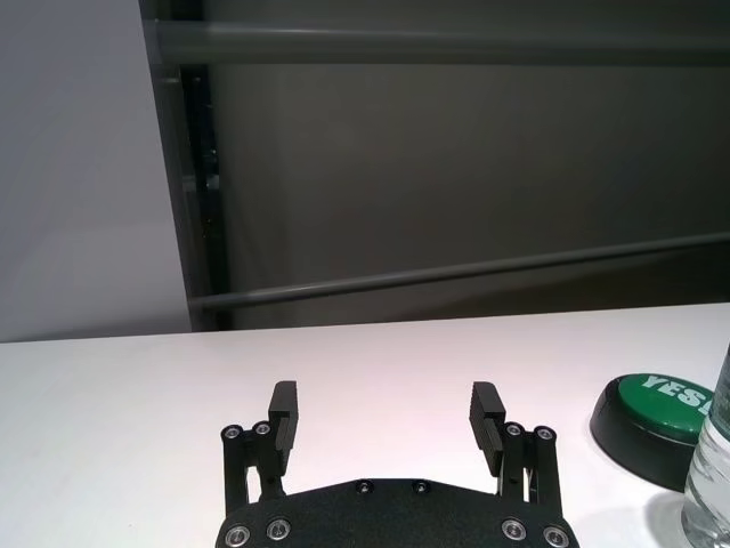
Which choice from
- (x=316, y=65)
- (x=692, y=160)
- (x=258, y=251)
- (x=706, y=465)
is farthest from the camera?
(x=692, y=160)

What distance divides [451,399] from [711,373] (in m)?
0.210

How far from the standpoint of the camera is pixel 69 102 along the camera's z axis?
0.408 meters

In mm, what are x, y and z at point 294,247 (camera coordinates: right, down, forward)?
(-132, -52, 886)

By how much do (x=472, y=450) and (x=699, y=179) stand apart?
3.615ft

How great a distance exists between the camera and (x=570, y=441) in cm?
29.2

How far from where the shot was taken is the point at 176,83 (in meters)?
0.666

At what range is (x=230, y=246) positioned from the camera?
0.861 m

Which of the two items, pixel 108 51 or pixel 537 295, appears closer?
pixel 108 51

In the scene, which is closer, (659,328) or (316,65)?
(659,328)

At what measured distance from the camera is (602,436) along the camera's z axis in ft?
0.935

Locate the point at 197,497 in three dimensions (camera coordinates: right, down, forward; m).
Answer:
(-0.094, 0.129, 0.255)

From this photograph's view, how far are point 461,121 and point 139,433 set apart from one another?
2.546 feet

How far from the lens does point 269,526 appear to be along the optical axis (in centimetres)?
9.5

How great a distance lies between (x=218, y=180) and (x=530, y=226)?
2.180ft

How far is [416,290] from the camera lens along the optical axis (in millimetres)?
989

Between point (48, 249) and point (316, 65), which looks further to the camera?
point (316, 65)

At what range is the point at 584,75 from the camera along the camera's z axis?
2.945 ft

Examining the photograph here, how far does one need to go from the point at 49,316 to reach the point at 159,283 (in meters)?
0.115

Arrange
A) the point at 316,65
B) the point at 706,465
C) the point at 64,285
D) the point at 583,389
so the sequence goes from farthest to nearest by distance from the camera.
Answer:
the point at 316,65 > the point at 64,285 > the point at 583,389 > the point at 706,465

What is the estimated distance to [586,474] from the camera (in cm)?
26.5

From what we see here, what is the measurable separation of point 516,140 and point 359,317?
49.3 cm

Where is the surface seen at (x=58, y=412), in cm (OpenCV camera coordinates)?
(-22.8, 10.5, 33.3)
